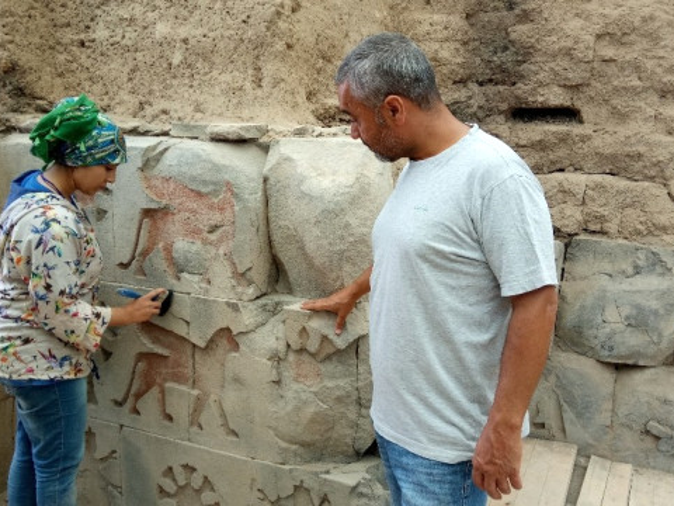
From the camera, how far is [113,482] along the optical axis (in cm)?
302

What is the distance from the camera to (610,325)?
311 centimetres

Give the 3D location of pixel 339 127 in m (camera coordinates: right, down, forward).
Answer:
(0.01, -0.52, 2.89)

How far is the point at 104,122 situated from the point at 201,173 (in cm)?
43

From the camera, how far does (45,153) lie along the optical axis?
2.25m

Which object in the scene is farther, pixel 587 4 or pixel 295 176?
pixel 587 4

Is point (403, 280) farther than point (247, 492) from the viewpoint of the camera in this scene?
No

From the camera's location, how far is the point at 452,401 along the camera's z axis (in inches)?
65.3

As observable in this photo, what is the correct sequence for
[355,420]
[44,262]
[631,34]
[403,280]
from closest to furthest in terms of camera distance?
[403,280]
[44,262]
[355,420]
[631,34]

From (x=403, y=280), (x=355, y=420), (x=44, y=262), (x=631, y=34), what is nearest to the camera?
(x=403, y=280)

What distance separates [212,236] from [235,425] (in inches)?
28.8

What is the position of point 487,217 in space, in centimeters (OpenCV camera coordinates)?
(33, -8, 154)

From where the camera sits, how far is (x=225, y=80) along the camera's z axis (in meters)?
2.78

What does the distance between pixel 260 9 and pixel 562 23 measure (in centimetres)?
145

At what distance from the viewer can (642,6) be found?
310cm

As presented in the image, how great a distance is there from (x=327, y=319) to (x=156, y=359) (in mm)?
815

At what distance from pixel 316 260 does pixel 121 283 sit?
0.89m

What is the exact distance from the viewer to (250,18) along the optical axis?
2.70 m

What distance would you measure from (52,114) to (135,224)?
0.64 metres

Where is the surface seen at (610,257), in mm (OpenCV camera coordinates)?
(1200, 22, 3115)

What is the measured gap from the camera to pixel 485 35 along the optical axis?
136 inches

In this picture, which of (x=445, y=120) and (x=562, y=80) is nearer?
(x=445, y=120)

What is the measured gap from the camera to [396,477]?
181cm
